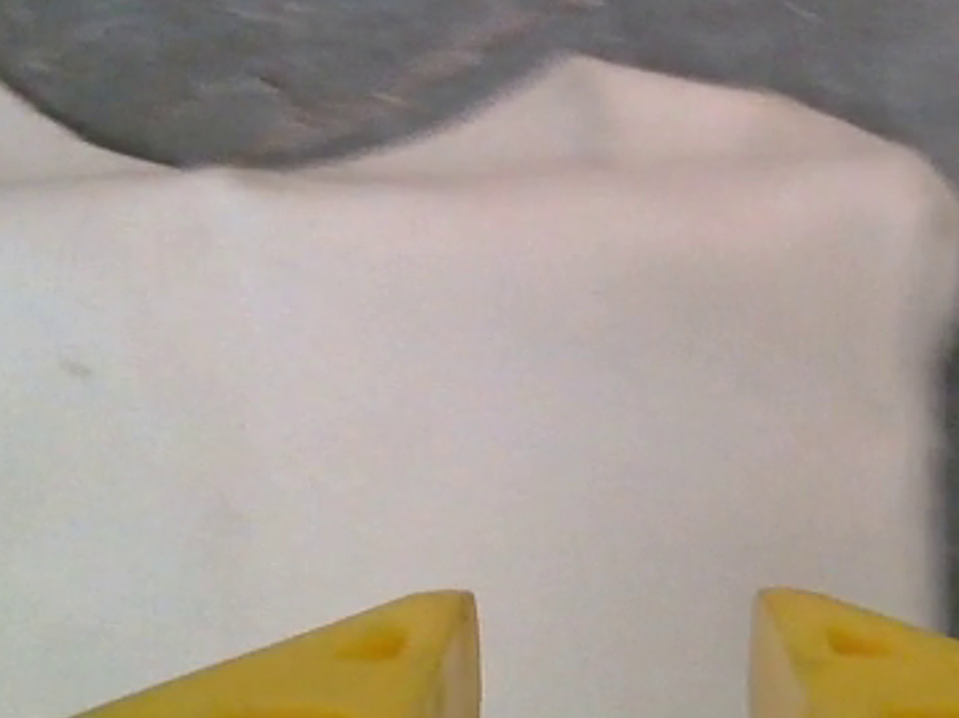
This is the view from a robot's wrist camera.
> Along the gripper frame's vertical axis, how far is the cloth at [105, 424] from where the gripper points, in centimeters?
It's 3.4 cm down.
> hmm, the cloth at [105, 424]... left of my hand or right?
Looks like left.
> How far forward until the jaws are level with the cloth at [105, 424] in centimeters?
Around 7.9 cm forward.
